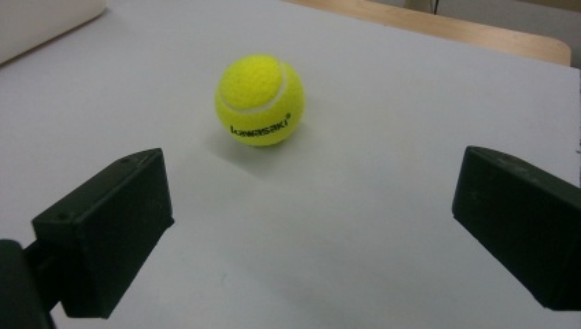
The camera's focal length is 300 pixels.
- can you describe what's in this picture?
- a bright yellow-green tennis ball with kawasaki printed on it sits on a white surface, with two black gripper fingers at the left and right edges.
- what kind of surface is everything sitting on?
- it's a smooth, plain white surface, like a tabletop.
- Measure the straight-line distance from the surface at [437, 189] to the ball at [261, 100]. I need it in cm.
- Approx. 13.8 cm
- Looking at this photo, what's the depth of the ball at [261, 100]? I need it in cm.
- Approx. 19.6 cm
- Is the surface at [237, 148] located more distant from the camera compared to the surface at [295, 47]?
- Nope
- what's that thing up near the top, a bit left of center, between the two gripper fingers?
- it's a yellow-green tennis ball.
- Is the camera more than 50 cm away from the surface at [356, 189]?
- Nope
